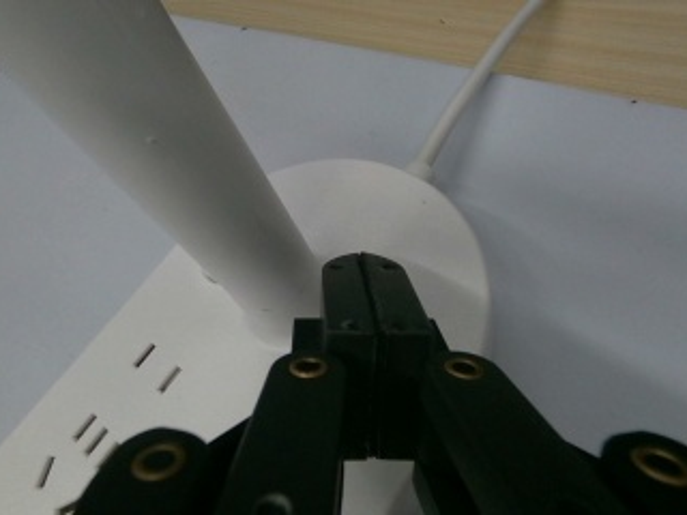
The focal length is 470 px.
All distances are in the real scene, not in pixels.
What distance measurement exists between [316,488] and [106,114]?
0.180ft

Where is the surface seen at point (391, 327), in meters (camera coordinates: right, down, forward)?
(0.007, 0.011, 0.073)

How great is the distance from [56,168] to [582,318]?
26.3cm

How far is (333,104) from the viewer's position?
208 mm

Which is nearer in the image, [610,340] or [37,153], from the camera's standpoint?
[610,340]

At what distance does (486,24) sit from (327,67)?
8.4 centimetres

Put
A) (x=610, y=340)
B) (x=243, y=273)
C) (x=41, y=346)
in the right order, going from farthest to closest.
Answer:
(x=41, y=346), (x=610, y=340), (x=243, y=273)

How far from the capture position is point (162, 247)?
0.193 meters

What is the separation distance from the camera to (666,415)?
11.7 centimetres

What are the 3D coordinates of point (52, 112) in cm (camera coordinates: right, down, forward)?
(-4.1, -2.0, 6.2)

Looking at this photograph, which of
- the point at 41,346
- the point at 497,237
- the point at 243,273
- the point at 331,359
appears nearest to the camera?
the point at 331,359

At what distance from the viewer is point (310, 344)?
0.082 m

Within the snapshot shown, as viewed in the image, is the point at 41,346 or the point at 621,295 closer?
the point at 621,295

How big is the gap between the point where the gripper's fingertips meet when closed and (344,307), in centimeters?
3.4

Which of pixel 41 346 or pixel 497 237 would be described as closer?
pixel 497 237

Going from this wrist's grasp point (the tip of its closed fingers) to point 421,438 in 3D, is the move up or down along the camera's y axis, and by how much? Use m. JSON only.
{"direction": "down", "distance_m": 0.021}

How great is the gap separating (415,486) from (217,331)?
0.071m

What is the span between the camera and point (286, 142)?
8.06 inches

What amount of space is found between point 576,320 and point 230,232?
100mm

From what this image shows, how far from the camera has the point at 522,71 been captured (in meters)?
0.215

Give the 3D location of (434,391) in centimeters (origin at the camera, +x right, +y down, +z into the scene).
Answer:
(1.2, 1.9, 6.5)

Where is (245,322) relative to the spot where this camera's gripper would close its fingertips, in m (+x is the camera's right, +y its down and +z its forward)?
(-0.027, 0.011, 0.011)

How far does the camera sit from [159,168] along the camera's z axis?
0.071 meters

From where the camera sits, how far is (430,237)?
4.91 inches

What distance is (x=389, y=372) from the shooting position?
0.239 ft

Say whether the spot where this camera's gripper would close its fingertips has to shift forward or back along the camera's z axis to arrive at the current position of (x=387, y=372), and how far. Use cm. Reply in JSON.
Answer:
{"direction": "back", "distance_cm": 4.0}

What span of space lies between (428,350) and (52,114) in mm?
65
